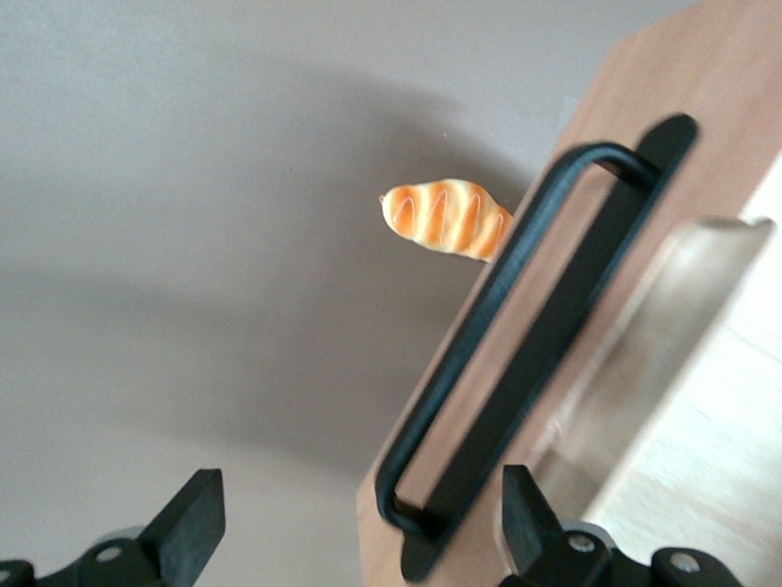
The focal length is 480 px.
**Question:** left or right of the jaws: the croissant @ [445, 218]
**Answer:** Right.

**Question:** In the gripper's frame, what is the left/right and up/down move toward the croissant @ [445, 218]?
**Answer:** Right by 5.4 centimetres, up by 8.1 centimetres.

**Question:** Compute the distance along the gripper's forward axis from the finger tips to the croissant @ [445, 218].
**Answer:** 23.3 centimetres.

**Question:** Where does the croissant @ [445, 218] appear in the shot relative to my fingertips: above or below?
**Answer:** Above.

